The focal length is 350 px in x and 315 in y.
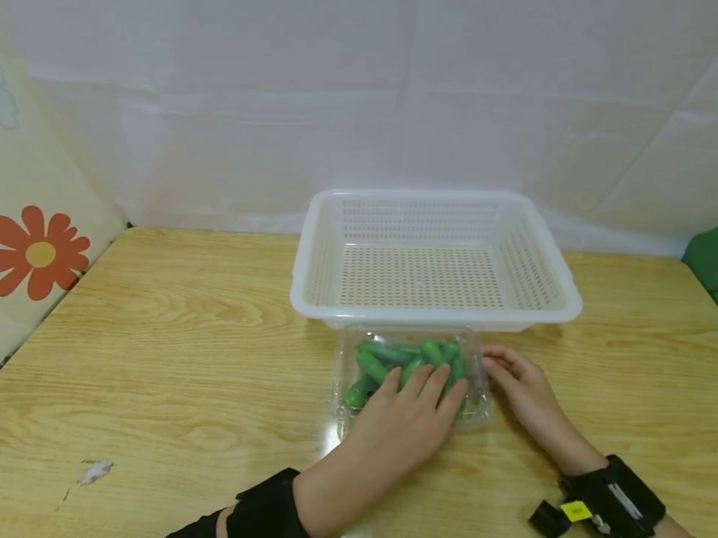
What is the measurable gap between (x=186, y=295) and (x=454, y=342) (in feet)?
1.35

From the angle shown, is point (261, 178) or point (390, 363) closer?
point (390, 363)

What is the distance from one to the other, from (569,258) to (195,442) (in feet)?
2.06

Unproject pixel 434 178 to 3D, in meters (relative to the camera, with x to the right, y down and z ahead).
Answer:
(0.115, -0.152, 0.531)

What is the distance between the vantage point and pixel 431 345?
41.7cm

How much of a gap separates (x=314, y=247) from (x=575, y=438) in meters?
0.40

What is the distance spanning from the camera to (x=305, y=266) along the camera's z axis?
0.47 meters

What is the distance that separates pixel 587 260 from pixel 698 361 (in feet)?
0.69

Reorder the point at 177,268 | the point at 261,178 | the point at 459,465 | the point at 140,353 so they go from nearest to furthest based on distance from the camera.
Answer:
the point at 459,465
the point at 140,353
the point at 261,178
the point at 177,268

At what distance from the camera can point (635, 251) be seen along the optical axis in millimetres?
583

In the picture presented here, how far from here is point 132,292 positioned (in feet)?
1.87

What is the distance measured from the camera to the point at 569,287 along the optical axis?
0.41m

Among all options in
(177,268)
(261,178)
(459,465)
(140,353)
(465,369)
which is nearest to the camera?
(459,465)

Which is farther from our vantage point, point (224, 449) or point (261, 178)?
point (261, 178)

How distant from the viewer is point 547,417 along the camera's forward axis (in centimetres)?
35.8

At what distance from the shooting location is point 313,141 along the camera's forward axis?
49.6 cm

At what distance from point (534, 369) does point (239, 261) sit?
48.1cm

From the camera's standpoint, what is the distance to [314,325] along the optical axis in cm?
52.0

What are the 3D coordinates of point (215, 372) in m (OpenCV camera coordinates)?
(-0.189, 0.151, 0.470)

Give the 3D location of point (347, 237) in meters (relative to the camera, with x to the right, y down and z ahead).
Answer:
(-0.020, -0.060, 0.617)

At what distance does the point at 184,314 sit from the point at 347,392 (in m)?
0.31

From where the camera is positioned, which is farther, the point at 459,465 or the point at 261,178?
the point at 261,178

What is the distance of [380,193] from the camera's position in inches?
21.95
